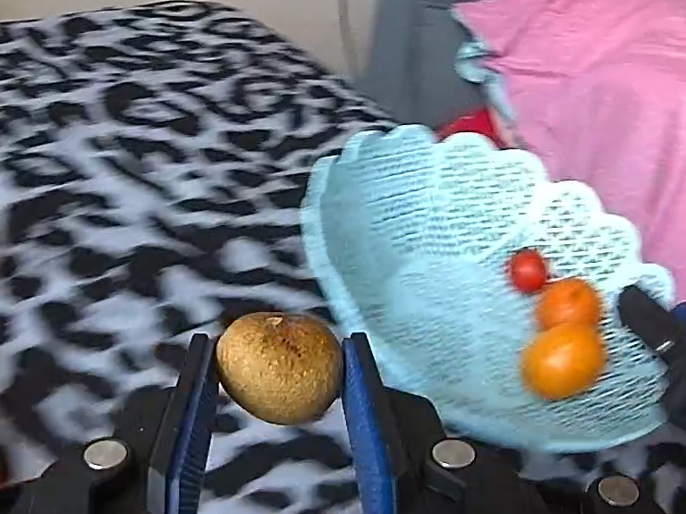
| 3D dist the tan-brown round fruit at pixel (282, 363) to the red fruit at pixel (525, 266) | 0.236 m. |
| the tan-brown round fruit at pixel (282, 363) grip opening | 0.026 m. |
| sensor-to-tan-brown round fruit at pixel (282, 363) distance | 0.109 m. |
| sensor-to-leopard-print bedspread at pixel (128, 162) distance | 0.336 m. |
